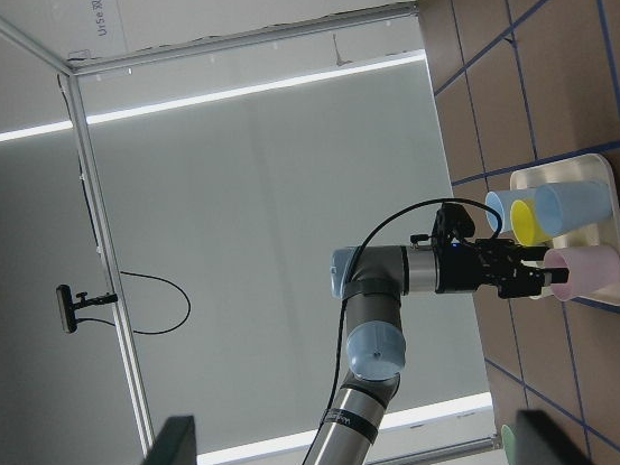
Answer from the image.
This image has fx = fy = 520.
Pixel (9, 433) has a depth from the camera of 2.4 metres.
Pixel (213, 129) has a depth from the camera of 2.5 metres.
Pixel (600, 438) has a depth from the camera of 0.9 metres.
